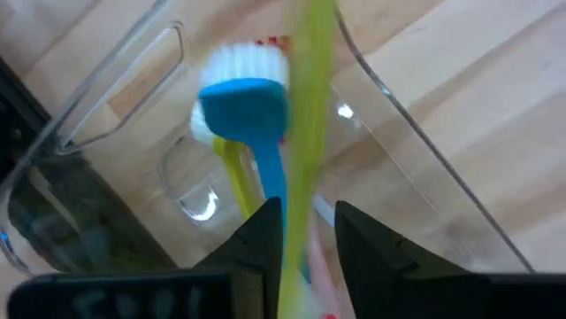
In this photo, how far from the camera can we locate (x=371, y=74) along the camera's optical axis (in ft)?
0.647

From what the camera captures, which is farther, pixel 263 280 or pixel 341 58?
pixel 341 58

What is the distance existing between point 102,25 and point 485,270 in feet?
1.137

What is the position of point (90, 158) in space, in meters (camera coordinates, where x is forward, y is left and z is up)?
(0.235, 0.162, 0.003)

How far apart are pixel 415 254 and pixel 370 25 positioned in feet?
0.559

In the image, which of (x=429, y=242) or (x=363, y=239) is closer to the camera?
(x=363, y=239)

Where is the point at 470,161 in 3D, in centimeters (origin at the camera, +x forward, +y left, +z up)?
(20.3, -13.2, 0.0)

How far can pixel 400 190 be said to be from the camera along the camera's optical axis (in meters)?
0.213

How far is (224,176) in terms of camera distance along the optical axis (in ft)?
0.743

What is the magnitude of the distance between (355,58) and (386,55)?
2.1 centimetres

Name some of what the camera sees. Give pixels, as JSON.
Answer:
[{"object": "green brush", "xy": [304, 133]}]

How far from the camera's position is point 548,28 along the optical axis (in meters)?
0.179

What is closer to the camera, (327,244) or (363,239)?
(363,239)

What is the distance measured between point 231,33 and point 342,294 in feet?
0.732

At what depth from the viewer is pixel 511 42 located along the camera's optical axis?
0.601ft

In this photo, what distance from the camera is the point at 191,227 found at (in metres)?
0.240

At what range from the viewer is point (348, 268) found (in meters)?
0.090

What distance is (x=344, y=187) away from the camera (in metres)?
0.218
